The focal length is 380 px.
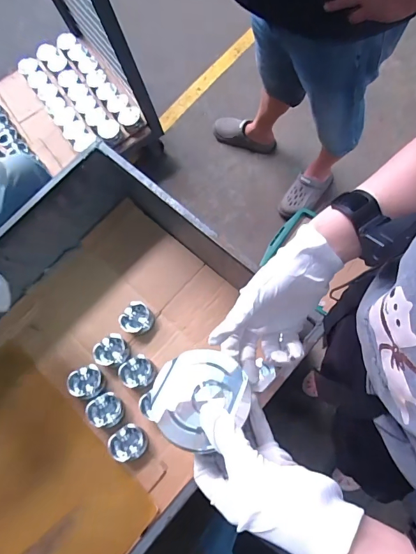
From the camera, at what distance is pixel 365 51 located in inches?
31.43

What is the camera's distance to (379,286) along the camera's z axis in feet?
1.227

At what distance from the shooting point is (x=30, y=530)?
990 mm

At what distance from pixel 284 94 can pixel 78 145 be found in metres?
0.822

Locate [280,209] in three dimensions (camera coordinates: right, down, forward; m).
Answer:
(0.300, -0.273, 1.507)

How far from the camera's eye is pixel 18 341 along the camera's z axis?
113.7 cm

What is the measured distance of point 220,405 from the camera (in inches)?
12.53

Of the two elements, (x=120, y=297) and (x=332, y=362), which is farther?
(x=120, y=297)

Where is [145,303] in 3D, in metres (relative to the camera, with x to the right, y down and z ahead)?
(-0.171, 0.077, 1.124)

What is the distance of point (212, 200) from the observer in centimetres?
163.7

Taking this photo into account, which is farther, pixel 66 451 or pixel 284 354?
pixel 66 451

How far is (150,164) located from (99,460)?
1220 millimetres

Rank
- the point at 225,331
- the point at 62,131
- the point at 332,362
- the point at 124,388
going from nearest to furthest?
1. the point at 225,331
2. the point at 332,362
3. the point at 124,388
4. the point at 62,131

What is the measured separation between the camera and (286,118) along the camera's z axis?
58.14 inches

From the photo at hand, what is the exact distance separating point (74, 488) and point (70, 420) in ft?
0.549

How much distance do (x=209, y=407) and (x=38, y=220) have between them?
0.834 m

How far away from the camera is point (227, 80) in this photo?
1724mm

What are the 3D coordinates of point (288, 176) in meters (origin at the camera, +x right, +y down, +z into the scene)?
(0.362, -0.441, 1.647)

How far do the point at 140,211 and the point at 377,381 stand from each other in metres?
0.952

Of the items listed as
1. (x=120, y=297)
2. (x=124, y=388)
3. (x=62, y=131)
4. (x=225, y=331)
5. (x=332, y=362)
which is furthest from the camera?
(x=62, y=131)

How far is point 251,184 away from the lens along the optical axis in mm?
1713

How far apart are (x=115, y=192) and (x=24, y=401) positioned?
24.64 inches

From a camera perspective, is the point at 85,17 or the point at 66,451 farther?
the point at 85,17
